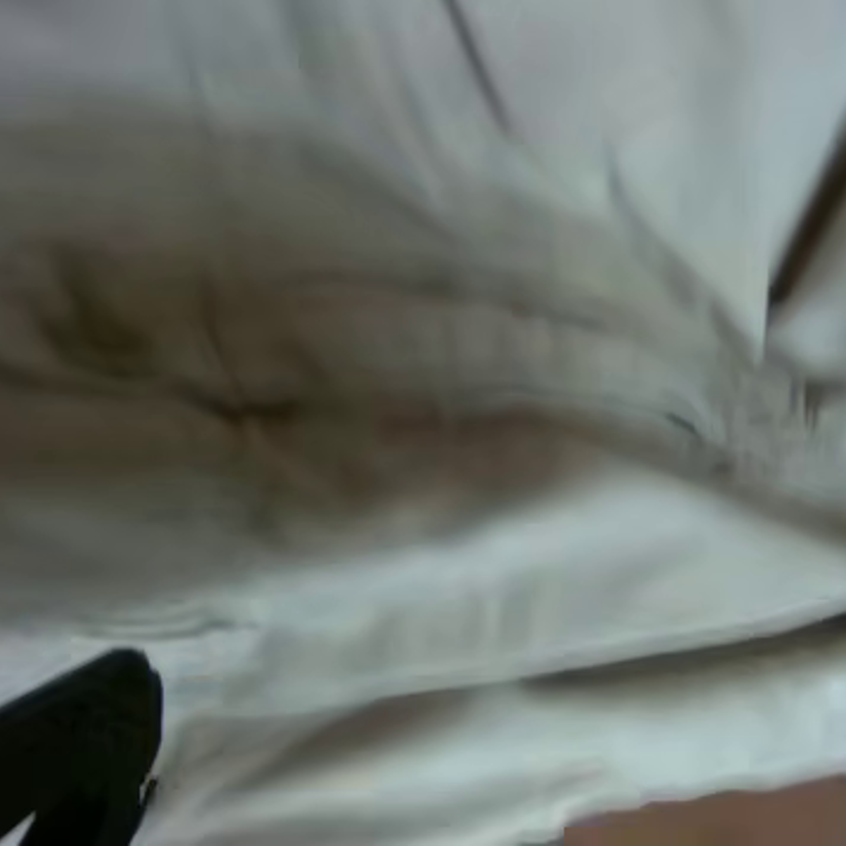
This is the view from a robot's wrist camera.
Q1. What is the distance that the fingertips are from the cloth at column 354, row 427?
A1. ~11.9 centimetres

